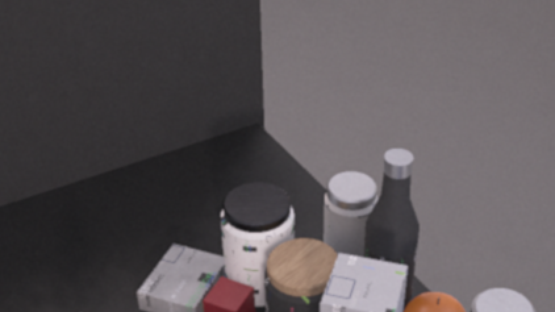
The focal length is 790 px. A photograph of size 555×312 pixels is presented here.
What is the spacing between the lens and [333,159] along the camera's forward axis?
7.299 ft

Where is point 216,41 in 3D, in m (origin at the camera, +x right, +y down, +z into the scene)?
(-0.086, -0.164, 1.161)

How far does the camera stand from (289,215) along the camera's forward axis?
916mm

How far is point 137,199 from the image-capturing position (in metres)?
1.129

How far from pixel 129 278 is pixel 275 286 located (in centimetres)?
23.6

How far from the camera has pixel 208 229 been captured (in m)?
1.074

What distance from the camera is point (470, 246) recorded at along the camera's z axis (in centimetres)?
192.3

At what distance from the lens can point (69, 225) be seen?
1.088 metres

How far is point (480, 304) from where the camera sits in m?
0.786

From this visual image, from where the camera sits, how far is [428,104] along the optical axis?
2.451 metres

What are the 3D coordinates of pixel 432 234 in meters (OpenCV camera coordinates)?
(0.387, 0.198, 1.962)

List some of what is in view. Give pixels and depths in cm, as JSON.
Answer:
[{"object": "jar", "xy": [296, 292], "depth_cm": 83.8}]
